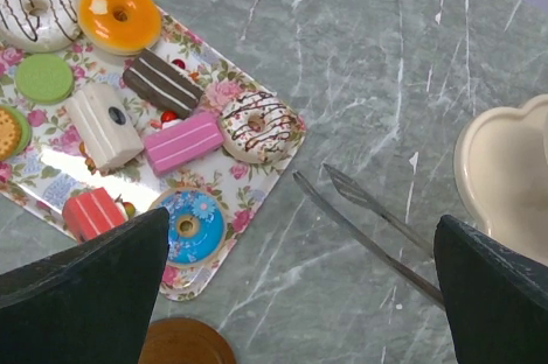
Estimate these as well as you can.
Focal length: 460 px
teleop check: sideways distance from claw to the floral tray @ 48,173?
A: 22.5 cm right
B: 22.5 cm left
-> B
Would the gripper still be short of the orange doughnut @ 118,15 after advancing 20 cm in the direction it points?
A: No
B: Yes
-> B
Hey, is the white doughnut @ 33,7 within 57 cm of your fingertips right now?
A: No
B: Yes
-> B
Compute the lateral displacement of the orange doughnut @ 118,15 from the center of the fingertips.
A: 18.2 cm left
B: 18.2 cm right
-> A
